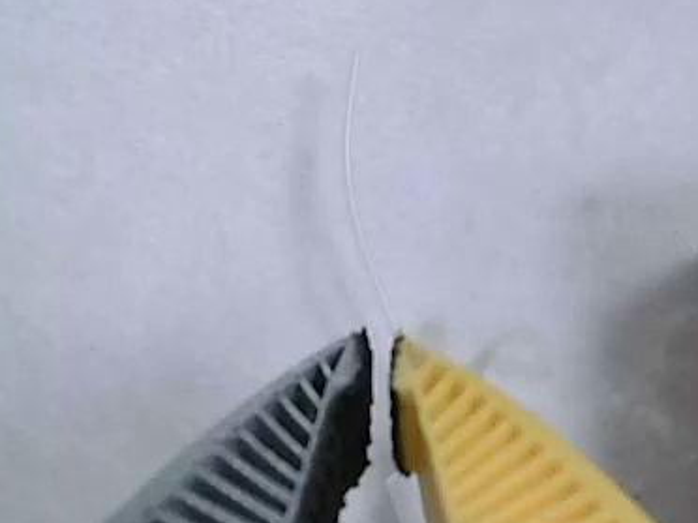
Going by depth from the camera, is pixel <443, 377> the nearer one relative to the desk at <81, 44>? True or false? True.
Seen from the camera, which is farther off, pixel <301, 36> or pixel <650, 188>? pixel <301, 36>
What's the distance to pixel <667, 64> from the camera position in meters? 0.228
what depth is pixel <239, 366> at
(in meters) 0.204
